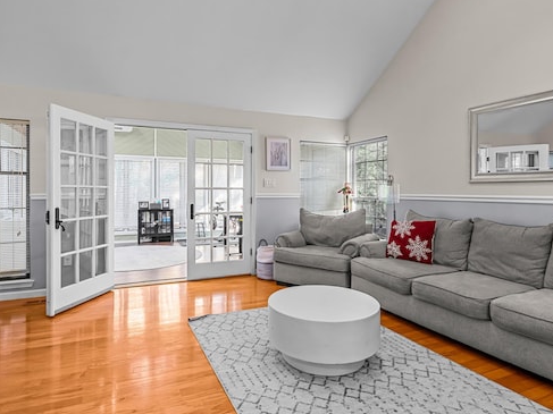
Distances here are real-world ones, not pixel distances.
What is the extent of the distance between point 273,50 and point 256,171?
158cm

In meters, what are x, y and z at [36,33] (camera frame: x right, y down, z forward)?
(-2.23, -1.62, 3.23)

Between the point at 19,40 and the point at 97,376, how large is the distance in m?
3.07

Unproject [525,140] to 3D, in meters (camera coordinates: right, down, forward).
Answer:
(2.14, -0.58, 3.21)

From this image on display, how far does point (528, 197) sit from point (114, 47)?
412 centimetres

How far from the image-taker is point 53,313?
10.9 ft

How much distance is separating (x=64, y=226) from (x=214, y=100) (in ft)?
7.51

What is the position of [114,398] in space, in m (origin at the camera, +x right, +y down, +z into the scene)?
(-0.92, 1.09, 2.07)

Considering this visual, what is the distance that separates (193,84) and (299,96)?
1.42 metres

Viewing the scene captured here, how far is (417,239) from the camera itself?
11.8 ft

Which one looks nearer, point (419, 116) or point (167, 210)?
point (419, 116)

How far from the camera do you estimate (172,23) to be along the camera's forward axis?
11.4 feet

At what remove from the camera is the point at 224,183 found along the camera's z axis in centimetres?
474

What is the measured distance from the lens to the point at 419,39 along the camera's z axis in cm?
413

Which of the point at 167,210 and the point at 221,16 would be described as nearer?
the point at 221,16

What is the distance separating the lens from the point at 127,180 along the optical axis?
819cm

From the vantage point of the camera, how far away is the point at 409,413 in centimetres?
197

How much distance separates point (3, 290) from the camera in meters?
3.73

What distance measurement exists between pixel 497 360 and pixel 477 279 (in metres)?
0.61

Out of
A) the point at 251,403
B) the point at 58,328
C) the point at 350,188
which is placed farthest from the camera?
the point at 350,188

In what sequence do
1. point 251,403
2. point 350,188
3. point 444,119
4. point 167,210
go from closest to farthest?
point 251,403 → point 444,119 → point 350,188 → point 167,210

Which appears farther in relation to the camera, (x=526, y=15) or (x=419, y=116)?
(x=419, y=116)

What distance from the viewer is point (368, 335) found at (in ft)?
7.58
